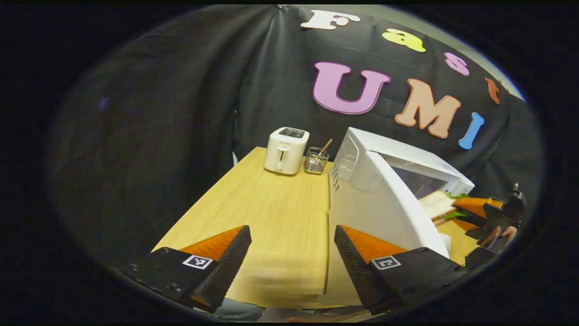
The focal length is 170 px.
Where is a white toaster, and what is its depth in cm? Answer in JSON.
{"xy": [286, 146], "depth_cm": 52.8}
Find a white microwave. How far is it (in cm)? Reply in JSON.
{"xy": [385, 173], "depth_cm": 23.9}
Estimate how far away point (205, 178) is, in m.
0.64
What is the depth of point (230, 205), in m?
0.39
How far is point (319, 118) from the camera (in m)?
0.69
